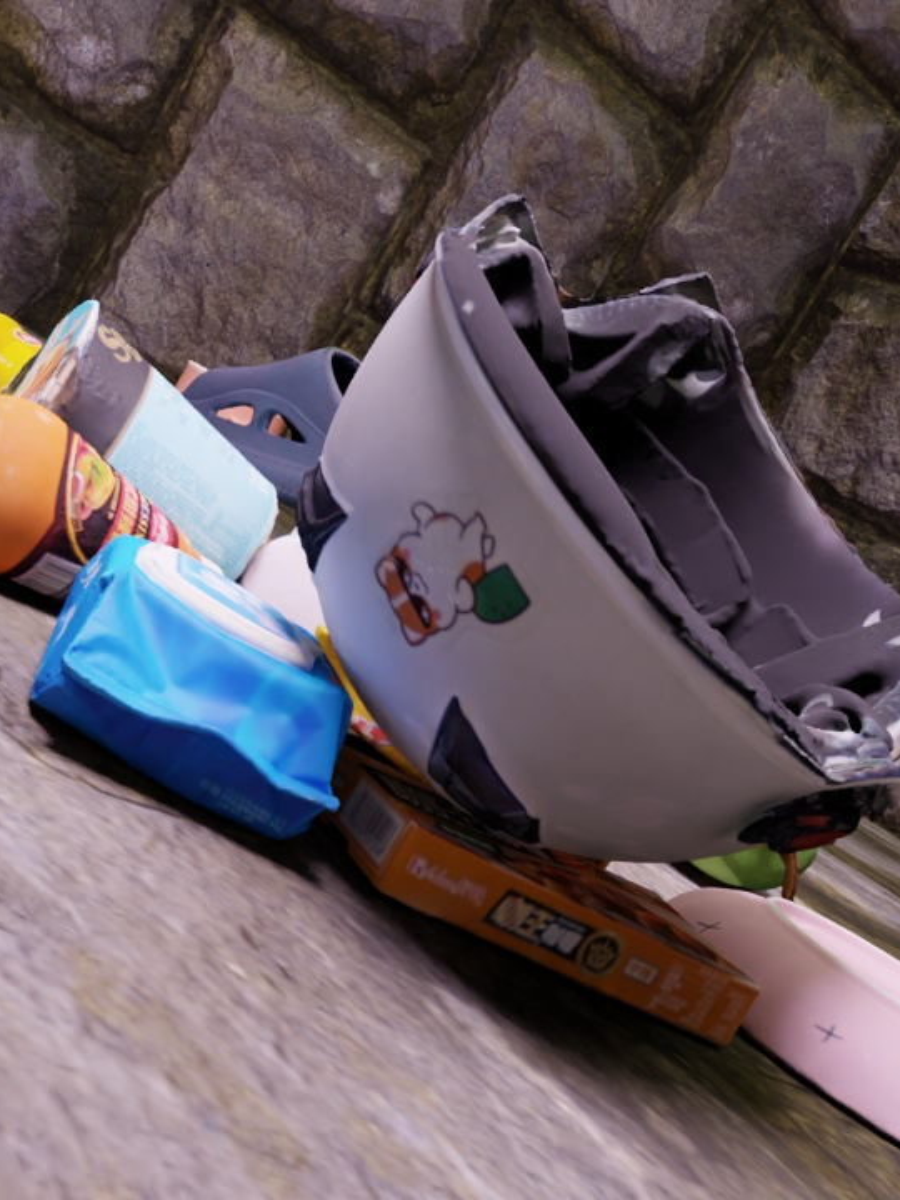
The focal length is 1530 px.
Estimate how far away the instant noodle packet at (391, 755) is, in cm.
65.1
